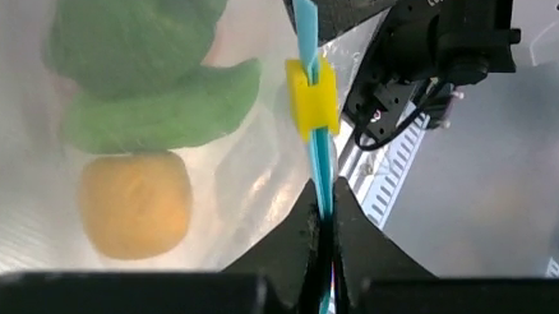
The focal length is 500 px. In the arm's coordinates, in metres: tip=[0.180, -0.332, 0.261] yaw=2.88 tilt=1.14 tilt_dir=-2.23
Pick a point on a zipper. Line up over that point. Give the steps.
Zipper: at (318, 162)
Where the gripper would land: (98, 187)
Error right in the picture ≈ -0.021 m (as if seen from straight overhead; perspective puts the point's pixel right of the landing spot)
Error up in the picture ≈ 0.006 m
Picture right, in the arm's axes = (cos(yaw), sin(yaw)) = (cos(2.88), sin(2.88)) = (-0.966, 0.259)
Picture up, in the arm's axes = (-sin(yaw), cos(yaw)) = (-0.259, -0.966)
Move = error right * picture right + error up * picture up = -0.021 * (-0.966, 0.259) + 0.006 * (-0.259, -0.966) = (0.019, -0.011) m
Target = tip + move = (0.180, -0.332) + (0.019, -0.011) = (0.199, -0.343) m
Length of the move = sqrt(0.019^2 + (-0.011)^2) = 0.022 m
Lined up before the move (within 0.02 m)? 0.022 >= 0.02, so no
